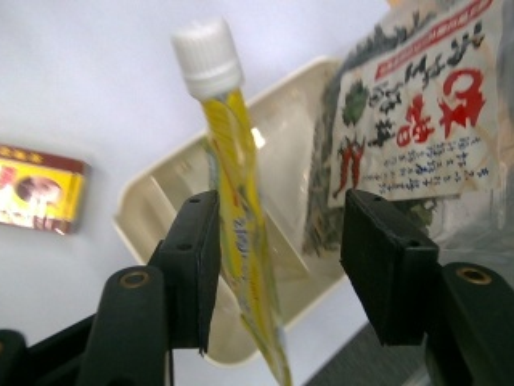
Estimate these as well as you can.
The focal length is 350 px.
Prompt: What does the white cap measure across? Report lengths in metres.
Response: about 0.020 m

